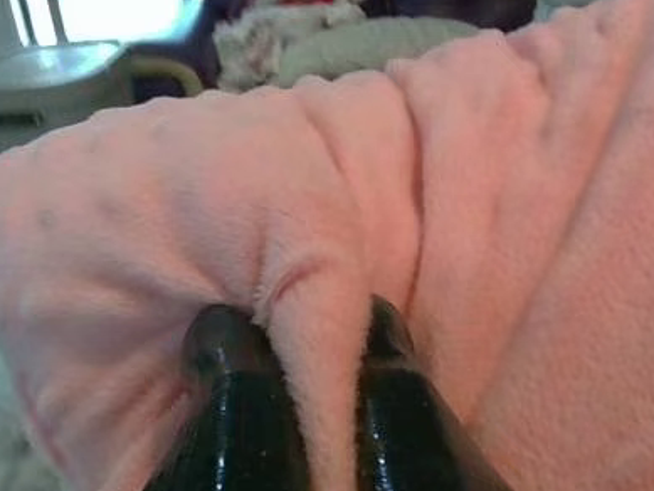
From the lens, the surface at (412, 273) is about 0.107 m away.
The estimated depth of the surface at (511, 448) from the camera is 0.081 m.
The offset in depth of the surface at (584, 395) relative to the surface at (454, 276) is -0.021 m.
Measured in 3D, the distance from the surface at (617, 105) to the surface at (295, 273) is 0.066 m.
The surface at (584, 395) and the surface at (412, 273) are 0.033 m apart.
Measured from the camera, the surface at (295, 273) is 0.087 m away.
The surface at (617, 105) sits 0.119 m from the camera.
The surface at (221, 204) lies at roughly 0.100 m from the camera.
